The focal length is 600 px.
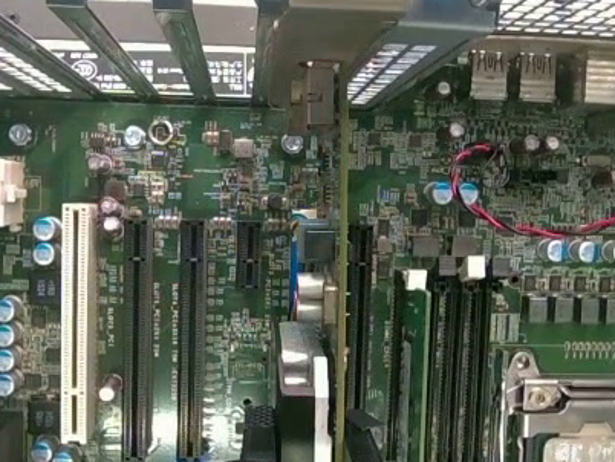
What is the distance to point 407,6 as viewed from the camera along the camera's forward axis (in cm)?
11.6

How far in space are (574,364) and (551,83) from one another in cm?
10.9

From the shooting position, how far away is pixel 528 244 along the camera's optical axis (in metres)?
0.237

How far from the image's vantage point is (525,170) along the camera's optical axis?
0.230 metres

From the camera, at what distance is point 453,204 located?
23.3 centimetres

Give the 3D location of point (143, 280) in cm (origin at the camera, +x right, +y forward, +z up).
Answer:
(-6.1, 22.1, -1.8)

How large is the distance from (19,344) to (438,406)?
160 millimetres

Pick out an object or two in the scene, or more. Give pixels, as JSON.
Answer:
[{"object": "gpu", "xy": [306, 381]}]

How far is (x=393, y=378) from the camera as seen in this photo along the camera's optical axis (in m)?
0.232

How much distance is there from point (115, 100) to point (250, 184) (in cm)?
5.8

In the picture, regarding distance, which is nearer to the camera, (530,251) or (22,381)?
(22,381)

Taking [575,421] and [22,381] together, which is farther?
[575,421]

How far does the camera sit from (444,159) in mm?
232

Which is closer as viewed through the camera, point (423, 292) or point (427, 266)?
point (423, 292)

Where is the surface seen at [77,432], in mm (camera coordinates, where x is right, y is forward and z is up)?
(-82, 210, -72)

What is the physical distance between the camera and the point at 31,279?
0.216 metres

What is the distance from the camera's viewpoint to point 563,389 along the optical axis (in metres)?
0.238

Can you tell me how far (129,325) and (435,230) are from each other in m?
0.121
